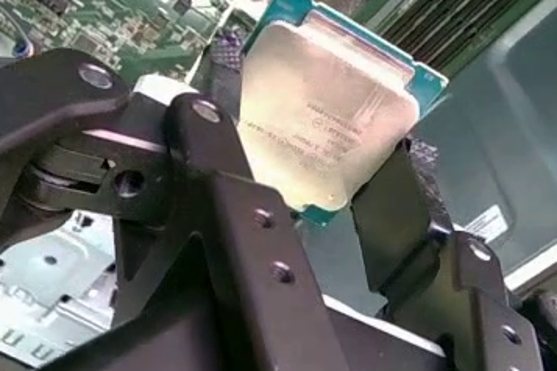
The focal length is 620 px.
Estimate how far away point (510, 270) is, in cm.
22.0
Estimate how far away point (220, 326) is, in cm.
7.4
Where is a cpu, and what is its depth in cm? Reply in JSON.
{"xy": [329, 91], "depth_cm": 14.2}
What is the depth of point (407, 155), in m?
0.15
